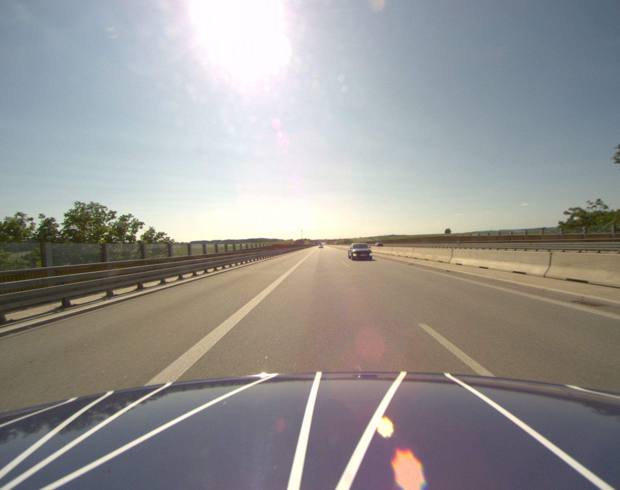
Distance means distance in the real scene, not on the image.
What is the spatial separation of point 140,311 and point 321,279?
6.85 meters

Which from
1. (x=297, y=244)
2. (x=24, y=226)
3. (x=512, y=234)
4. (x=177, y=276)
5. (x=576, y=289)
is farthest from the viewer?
(x=297, y=244)

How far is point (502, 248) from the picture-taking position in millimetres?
29713

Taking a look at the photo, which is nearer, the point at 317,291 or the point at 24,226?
the point at 317,291

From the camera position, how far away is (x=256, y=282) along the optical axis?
11385mm

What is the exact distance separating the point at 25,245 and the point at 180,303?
37.5ft

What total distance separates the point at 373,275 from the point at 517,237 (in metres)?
25.3

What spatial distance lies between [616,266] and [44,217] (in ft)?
82.7

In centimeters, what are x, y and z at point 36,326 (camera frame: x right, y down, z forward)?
(-593, 176, 565)

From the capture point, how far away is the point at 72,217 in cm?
1604

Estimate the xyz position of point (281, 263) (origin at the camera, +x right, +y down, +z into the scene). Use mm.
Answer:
(-2517, 1660, 22598)

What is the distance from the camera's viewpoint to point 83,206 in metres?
16.5

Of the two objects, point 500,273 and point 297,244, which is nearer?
point 500,273

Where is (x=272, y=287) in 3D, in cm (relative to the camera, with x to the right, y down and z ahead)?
(-145, 168, 990)

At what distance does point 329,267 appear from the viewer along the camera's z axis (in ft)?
56.5

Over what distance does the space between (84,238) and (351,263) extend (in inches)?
690

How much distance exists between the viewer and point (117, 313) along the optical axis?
6.76 m

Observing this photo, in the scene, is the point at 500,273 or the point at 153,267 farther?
the point at 153,267

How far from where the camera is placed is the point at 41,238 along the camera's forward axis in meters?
15.0

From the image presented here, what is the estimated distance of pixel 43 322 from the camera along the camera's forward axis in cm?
590

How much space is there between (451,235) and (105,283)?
148ft

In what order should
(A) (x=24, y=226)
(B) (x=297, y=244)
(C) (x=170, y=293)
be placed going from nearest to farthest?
(C) (x=170, y=293) → (A) (x=24, y=226) → (B) (x=297, y=244)

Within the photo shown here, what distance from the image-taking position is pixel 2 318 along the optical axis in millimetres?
5288
